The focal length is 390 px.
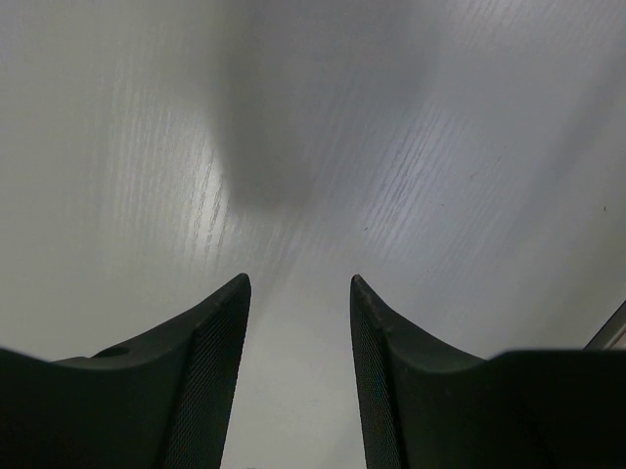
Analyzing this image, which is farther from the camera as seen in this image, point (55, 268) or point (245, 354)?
point (245, 354)

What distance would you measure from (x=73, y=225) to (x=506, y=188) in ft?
0.66

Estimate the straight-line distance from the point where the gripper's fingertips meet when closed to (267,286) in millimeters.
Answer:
52

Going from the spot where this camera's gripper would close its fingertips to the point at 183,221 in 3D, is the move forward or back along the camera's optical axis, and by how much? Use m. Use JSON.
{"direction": "forward", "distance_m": 0.028}

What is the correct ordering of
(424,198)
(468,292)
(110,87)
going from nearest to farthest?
(110,87) < (424,198) < (468,292)

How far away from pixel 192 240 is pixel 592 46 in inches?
7.51

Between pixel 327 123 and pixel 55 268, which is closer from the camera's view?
pixel 327 123

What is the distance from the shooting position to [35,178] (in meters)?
0.16

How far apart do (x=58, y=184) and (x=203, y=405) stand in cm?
13.2

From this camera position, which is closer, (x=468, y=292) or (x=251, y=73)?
(x=251, y=73)

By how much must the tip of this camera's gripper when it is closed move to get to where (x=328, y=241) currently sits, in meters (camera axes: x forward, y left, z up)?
(0.039, -0.013, 0.015)

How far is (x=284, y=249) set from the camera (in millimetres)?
189

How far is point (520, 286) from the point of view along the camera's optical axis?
0.691 feet

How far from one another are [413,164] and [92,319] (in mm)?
179

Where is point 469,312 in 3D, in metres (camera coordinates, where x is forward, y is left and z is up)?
(0.216, -0.089, -0.042)

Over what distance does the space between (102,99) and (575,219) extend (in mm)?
225

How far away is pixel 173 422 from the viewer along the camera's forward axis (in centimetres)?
6.8

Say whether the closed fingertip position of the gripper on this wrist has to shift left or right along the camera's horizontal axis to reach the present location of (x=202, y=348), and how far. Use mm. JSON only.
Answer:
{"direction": "left", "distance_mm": 19}

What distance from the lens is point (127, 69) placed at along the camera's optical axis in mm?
146

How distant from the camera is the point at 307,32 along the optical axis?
0.14 m

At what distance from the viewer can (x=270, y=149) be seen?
165 mm

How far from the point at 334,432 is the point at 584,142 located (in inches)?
8.78

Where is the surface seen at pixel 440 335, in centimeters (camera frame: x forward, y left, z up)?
(22.3, -7.4, -5.7)

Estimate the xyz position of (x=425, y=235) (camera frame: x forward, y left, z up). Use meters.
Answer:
(0.191, -0.056, 0.001)

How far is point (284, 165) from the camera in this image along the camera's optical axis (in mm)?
169

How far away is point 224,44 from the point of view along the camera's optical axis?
14.5 cm

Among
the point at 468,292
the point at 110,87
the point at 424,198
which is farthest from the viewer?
the point at 468,292
